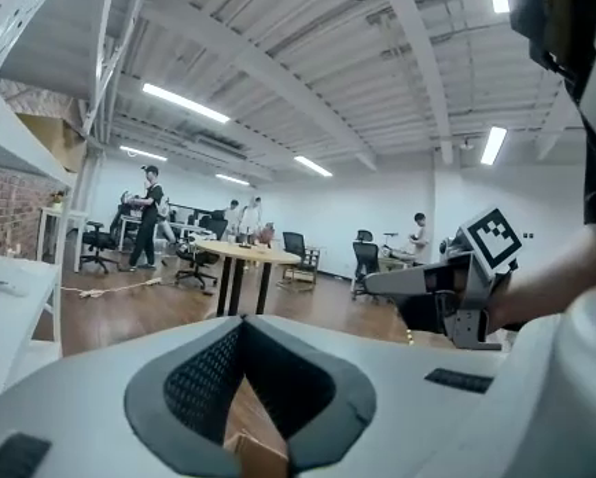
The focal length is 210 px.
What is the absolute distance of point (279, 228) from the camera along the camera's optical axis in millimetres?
5676

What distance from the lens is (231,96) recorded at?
2.639 m

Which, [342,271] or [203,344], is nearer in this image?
[203,344]

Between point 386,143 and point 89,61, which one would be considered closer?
point 89,61

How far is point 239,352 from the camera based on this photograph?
103 millimetres

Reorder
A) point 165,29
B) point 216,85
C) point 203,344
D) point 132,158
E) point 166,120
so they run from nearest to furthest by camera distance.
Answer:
point 203,344
point 165,29
point 216,85
point 166,120
point 132,158

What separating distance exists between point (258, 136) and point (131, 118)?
2.782 meters

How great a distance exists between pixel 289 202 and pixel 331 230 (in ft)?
4.387

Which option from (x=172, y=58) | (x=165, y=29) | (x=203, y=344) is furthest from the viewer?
(x=172, y=58)

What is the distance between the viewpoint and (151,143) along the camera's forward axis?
361.2cm

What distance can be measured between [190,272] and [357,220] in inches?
150.69

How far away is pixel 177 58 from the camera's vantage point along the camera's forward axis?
1.704 m

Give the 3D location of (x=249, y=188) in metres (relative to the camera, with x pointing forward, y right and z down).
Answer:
(5.162, -1.243, -1.299)

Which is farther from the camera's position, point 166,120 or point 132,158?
point 132,158

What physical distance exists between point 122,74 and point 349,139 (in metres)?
3.928

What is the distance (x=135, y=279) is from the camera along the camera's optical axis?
86.29 inches

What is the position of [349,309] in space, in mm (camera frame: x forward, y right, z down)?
(3109, 771, 1041)

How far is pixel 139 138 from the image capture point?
131.99 inches

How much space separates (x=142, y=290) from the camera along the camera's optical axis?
6.417 ft

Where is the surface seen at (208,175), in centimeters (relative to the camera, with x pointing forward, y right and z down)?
(462.7, -220.3, -157.3)

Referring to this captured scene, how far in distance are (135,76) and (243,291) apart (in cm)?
364.9

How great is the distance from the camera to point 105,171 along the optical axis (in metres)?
3.351

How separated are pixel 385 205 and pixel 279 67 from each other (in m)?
3.673
